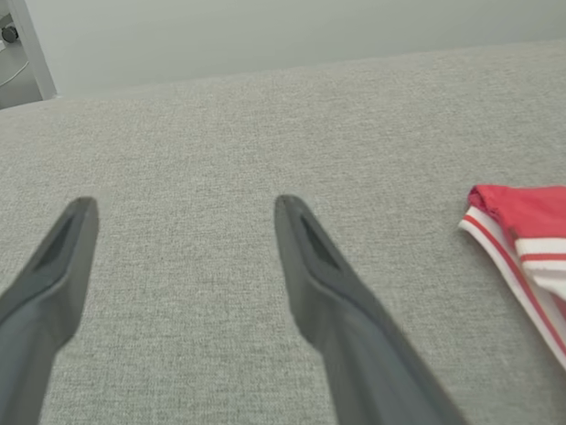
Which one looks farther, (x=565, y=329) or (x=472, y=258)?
(x=472, y=258)

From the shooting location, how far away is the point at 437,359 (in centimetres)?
20.5

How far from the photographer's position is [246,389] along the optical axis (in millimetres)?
193

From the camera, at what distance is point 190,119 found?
0.352 meters

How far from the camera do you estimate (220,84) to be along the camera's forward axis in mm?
416

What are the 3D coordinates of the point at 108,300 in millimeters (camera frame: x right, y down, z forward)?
(-90, 47, 221)

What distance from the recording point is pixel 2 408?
0.055 metres

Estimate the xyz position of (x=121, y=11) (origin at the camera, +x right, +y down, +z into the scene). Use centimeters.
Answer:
(-22.9, -29.3, 59.4)

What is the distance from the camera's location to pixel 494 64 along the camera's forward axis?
1.335 ft

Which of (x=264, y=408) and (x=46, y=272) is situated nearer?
(x=46, y=272)

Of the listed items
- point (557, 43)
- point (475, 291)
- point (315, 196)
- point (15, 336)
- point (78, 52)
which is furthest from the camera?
point (78, 52)

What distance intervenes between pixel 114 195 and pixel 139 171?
2.8 cm

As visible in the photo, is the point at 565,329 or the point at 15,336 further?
the point at 565,329

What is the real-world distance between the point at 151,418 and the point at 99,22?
1.959ft

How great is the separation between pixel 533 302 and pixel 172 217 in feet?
0.582

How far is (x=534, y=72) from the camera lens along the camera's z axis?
38.5 centimetres

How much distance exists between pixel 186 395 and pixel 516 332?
139 millimetres

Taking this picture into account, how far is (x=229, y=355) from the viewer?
0.665 feet

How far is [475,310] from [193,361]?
0.125m

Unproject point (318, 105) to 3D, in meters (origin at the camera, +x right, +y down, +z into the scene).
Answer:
(0.027, -0.083, 0.358)

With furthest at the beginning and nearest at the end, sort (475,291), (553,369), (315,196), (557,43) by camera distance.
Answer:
1. (557,43)
2. (315,196)
3. (475,291)
4. (553,369)

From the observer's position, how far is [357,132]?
324mm

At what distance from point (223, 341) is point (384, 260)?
89 mm
